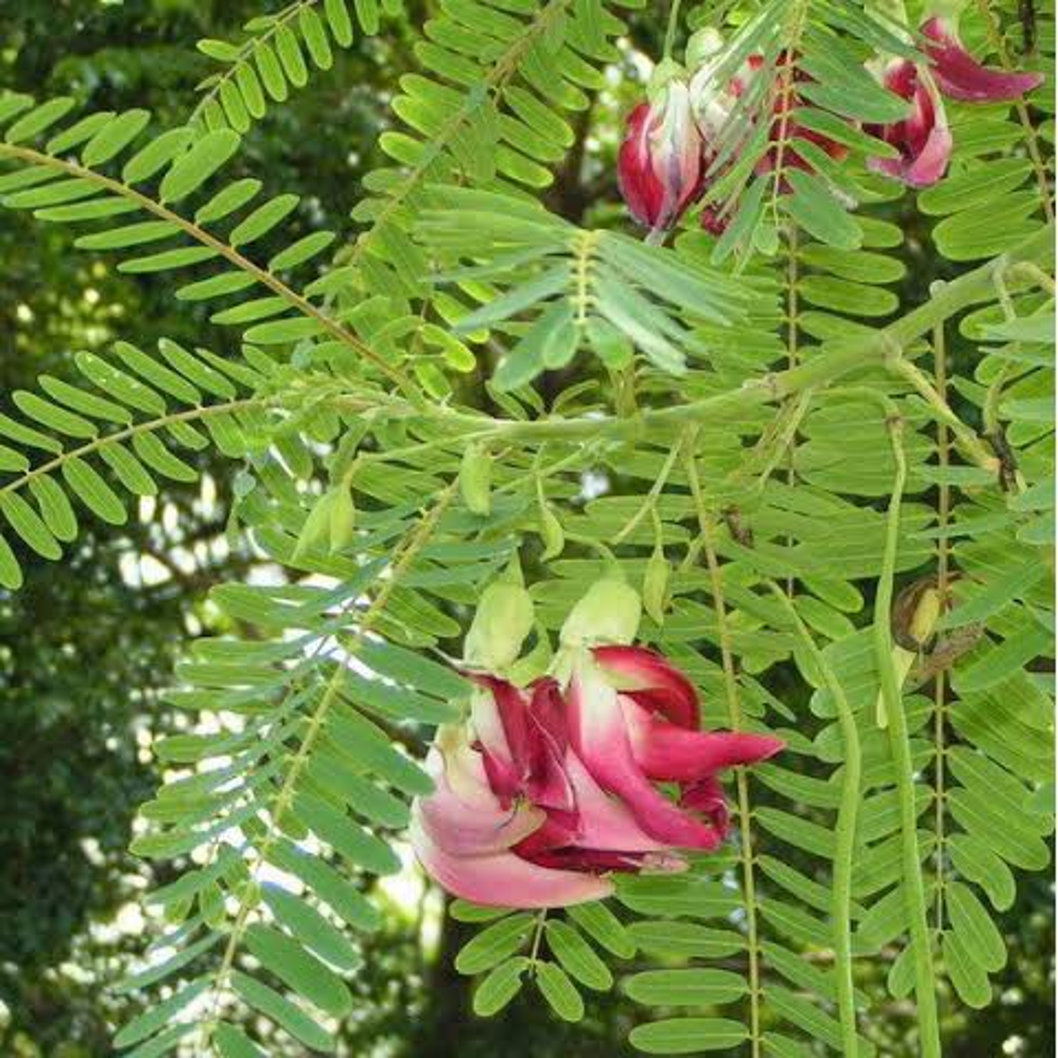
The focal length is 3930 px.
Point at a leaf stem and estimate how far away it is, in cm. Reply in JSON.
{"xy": [942, 589], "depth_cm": 115.1}
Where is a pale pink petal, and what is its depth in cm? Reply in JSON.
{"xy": [622, 765], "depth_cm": 100.8}
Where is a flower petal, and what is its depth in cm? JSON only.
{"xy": [505, 878], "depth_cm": 102.5}
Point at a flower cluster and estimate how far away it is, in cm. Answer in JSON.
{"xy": [710, 104], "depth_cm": 122.2}
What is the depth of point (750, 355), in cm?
126.1
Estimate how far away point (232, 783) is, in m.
1.07
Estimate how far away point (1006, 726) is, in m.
1.23
